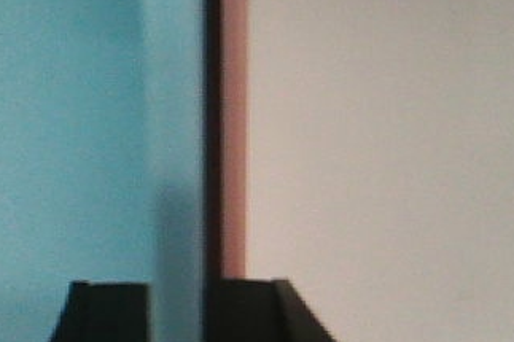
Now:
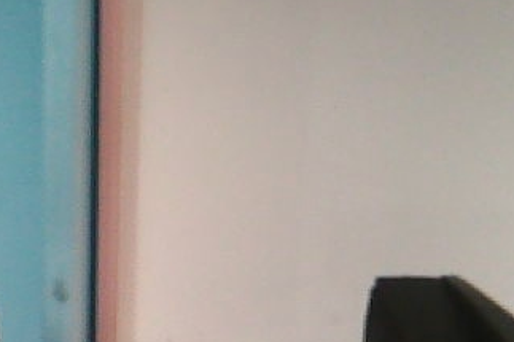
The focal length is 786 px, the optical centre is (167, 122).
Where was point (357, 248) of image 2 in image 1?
[499, 216]
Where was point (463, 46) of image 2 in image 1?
out of view
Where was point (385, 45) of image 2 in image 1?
out of view
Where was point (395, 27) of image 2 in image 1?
out of view
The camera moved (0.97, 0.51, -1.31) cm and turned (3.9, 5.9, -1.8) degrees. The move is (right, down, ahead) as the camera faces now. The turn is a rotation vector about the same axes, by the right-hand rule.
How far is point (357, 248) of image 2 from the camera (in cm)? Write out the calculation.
In image 1: (499, 216)
Lens distortion: small
Without the rotation = (499, 216) rotated by (-3.9, -5.9, 1.8) degrees = (406, 275)
Disparity in x = 406 - 357 = 49 px
Pixels from centre = 406 - 167 = 239 px
Depth = (focal length * move right - pixels from centre * move ahead) / disparity = (786 * 0.97 - 239 * (-1.31)) / 49 = (762.42 - (-313.09)) / 49 = 1075.51 / 49 = 21.9 cm
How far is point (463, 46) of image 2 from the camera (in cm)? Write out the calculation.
In image 1: out of view, so can't triangulate
Depth by eye ~ 21.1 cm
